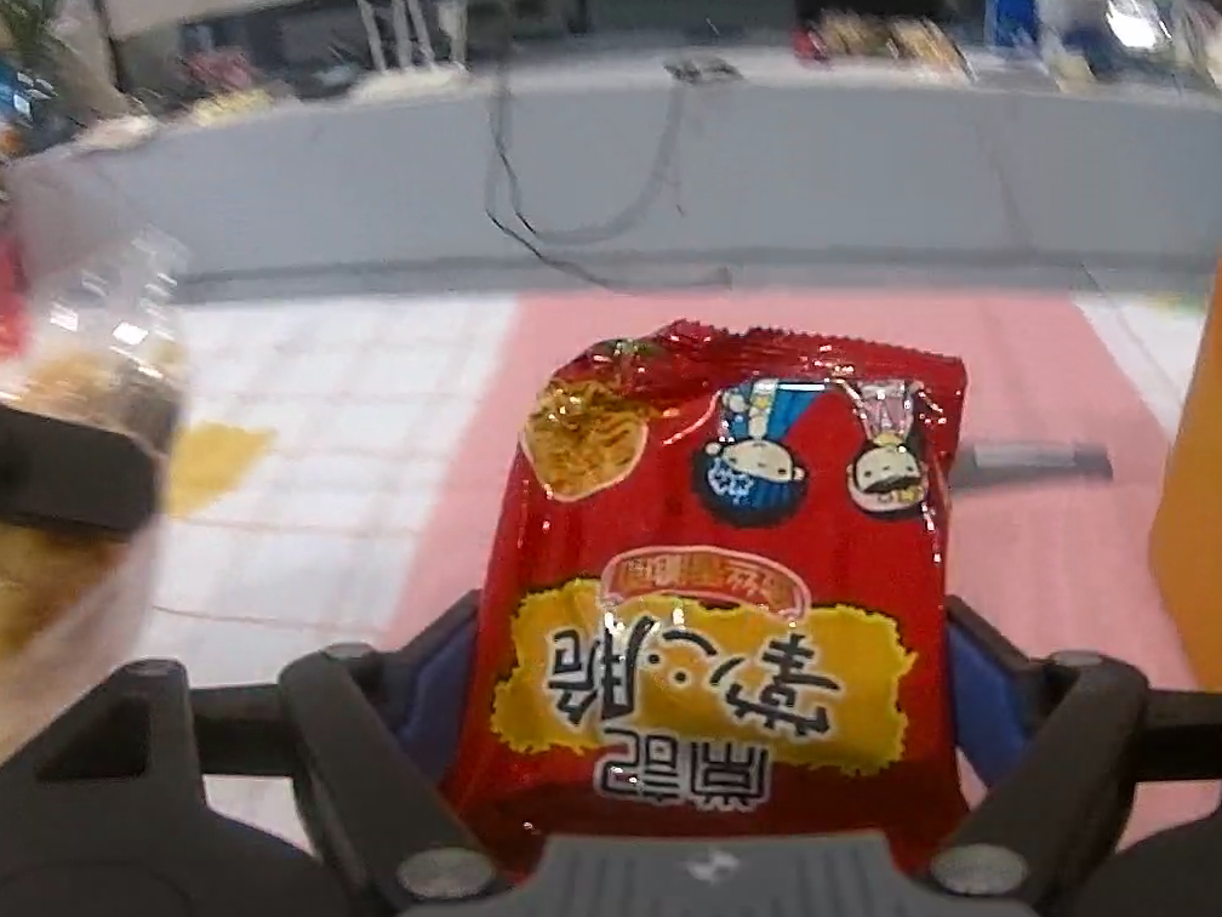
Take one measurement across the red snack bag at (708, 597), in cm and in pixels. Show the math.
True size ~ 6.0 cm
Opposite edges: (483, 597), (943, 597)
Apparent size = 943 - 483 = 460 px
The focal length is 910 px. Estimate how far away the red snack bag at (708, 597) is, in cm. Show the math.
Distance = focal length * true size / apparent size = 910 * 6.0 / 460 = 11.9 cm
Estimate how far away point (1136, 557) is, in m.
0.271
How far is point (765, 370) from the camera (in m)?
0.135
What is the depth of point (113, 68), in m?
1.532
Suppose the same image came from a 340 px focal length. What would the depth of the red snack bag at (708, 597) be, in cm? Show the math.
Distance = focal length * true size / apparent size = 340 * 6.0 / 460 = 4.4 cm
